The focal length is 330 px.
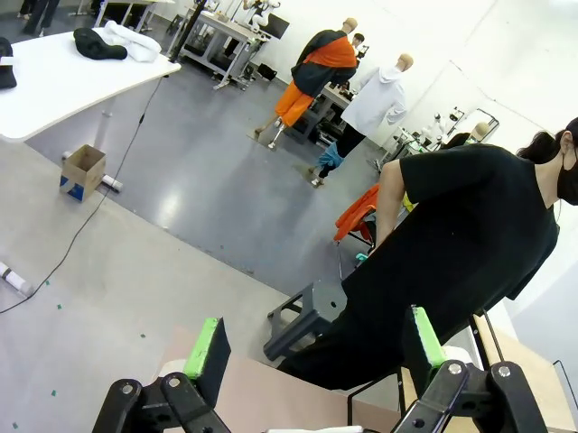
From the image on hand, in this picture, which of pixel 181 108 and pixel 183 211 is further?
pixel 181 108

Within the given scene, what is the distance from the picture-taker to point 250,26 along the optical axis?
424.1 centimetres

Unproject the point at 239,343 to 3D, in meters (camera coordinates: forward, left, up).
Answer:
(1.654, 0.267, -0.650)

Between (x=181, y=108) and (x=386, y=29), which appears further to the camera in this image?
(x=386, y=29)

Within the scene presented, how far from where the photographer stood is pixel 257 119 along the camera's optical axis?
4100 mm

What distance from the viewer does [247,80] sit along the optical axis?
4969mm

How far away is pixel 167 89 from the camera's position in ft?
10.87

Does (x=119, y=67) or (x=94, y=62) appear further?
(x=119, y=67)

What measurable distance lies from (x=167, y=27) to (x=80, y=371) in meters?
5.65

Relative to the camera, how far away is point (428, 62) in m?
5.39

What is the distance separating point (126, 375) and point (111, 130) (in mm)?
1925

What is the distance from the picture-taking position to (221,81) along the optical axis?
13.665 feet

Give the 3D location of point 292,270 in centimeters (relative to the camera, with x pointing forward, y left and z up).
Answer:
(233.7, -1.7, -34.9)

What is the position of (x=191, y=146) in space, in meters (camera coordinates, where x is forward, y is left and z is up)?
(2.773, 0.871, 0.669)

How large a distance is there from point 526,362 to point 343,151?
3.11m

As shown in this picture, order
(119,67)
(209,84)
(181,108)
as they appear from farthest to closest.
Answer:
(209,84)
(181,108)
(119,67)

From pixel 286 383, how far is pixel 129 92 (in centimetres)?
319.4

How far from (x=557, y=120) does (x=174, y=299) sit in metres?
4.73

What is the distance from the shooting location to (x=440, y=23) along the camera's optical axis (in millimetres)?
4909

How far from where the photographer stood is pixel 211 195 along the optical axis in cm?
244.0

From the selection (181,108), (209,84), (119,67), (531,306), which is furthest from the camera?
(209,84)

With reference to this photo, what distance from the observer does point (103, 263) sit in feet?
4.90

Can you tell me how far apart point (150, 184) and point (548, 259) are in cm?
272.0
